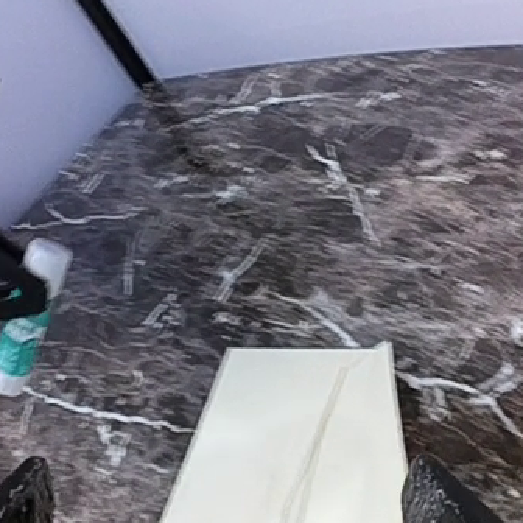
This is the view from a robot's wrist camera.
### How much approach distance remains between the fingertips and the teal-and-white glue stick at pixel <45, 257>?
16.8 cm.

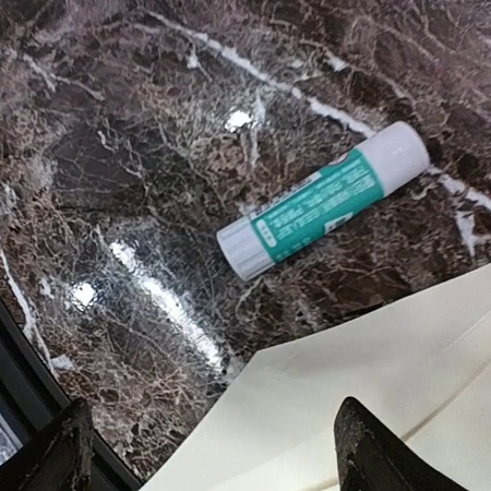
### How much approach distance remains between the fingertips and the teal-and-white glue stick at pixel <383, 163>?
6.5 cm.

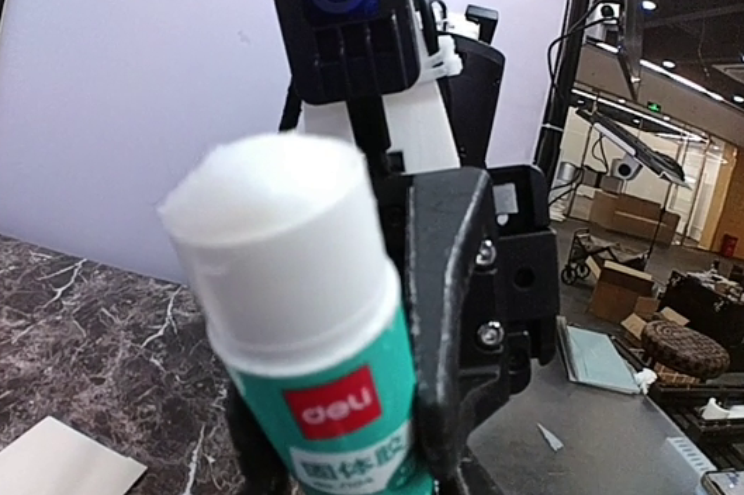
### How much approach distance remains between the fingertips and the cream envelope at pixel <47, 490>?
9.5 cm.

